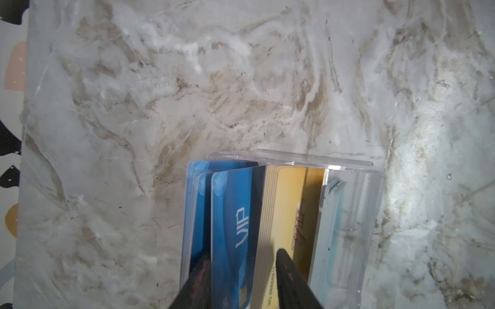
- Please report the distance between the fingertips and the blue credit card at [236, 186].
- 0.038m.
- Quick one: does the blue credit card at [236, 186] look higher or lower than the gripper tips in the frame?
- Higher.
